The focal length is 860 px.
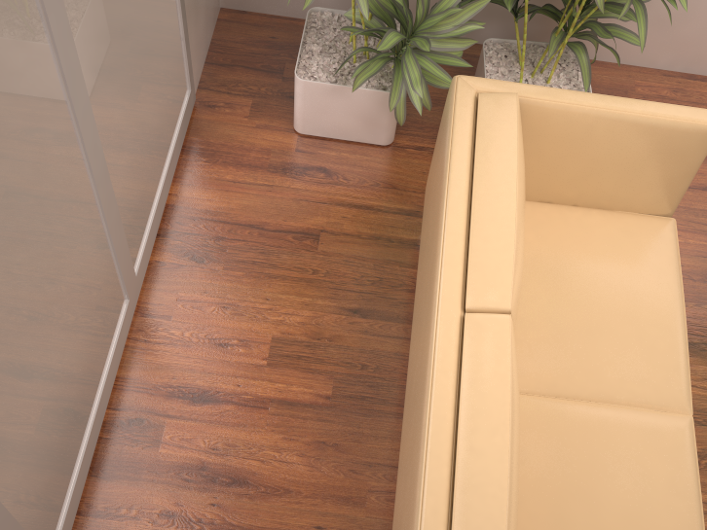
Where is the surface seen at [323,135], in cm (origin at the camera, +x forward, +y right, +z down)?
(363, -12, -54)

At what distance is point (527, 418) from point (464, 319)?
475mm

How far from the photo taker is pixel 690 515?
239 centimetres

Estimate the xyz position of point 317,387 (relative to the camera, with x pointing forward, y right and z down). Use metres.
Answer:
(2.99, -0.12, 0.43)

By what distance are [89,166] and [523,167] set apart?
49.1 inches

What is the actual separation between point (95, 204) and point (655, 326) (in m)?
1.76

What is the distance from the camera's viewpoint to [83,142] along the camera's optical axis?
7.65ft

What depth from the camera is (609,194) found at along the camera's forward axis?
2974 millimetres

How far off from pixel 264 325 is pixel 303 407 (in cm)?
36

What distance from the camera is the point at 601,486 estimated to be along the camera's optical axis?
7.93 feet

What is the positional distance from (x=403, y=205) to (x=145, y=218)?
3.34ft

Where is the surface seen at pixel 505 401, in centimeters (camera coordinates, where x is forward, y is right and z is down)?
(209, 37, 33)

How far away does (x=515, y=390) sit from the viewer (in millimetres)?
2134

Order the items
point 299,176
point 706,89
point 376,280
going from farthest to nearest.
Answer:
point 706,89, point 299,176, point 376,280

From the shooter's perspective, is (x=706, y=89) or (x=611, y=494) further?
(x=706, y=89)

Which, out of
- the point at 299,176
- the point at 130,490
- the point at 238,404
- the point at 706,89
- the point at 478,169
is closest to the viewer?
the point at 478,169

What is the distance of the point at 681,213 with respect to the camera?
356cm

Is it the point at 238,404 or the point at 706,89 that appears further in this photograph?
the point at 706,89

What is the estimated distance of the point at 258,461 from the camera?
282 centimetres

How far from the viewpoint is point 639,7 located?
9.97ft

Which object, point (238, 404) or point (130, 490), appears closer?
point (130, 490)

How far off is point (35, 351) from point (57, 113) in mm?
596

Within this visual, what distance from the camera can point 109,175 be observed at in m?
2.59
